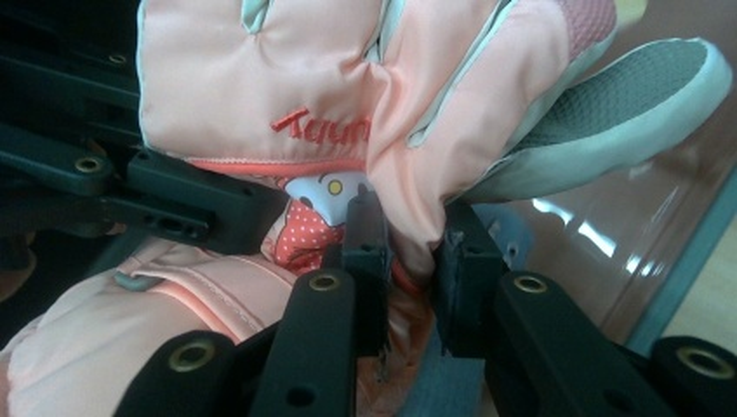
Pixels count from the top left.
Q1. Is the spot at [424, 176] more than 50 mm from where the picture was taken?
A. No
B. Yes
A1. B

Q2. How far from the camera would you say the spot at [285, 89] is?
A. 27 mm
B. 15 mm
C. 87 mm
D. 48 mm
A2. C

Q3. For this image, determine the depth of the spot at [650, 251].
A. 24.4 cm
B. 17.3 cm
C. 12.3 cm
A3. B

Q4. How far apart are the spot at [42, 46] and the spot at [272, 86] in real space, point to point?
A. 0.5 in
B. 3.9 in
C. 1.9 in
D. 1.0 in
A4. B

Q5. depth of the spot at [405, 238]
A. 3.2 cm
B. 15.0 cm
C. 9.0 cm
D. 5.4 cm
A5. C

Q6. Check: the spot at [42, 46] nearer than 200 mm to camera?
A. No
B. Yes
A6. B

